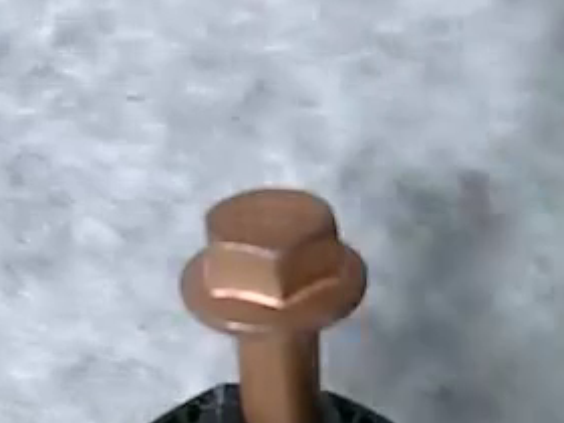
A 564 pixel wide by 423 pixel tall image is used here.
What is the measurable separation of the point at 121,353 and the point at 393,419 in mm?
47

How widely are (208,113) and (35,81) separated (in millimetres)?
26

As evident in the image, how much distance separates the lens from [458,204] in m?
0.133

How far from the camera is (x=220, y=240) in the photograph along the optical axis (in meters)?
0.105

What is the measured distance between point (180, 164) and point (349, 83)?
0.029 m

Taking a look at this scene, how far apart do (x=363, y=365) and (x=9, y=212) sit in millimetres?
62

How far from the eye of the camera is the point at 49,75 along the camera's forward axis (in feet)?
0.447

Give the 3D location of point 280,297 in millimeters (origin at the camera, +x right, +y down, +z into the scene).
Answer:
(0, 10, 103)

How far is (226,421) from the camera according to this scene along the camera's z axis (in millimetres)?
117

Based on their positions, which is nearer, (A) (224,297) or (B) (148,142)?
(A) (224,297)

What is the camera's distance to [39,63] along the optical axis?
5.35 inches

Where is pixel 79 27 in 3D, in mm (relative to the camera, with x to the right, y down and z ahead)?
(-29, -26, 133)

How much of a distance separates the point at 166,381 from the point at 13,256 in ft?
0.107

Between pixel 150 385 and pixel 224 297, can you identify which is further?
pixel 150 385

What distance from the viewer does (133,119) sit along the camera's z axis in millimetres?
137

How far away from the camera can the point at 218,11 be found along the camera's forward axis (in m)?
0.128

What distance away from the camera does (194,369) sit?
0.153 m

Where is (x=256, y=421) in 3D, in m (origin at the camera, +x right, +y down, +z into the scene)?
(-0.003, 0.027, 0.116)

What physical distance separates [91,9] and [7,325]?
0.187 feet

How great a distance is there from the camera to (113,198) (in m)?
0.142

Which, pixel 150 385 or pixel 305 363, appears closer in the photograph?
pixel 305 363
